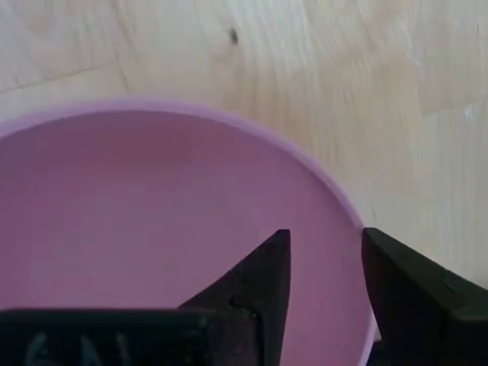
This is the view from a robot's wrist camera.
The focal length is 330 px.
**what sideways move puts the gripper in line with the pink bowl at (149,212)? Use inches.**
left 3.1 in

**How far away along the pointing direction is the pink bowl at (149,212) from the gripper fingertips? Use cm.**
4.7 cm

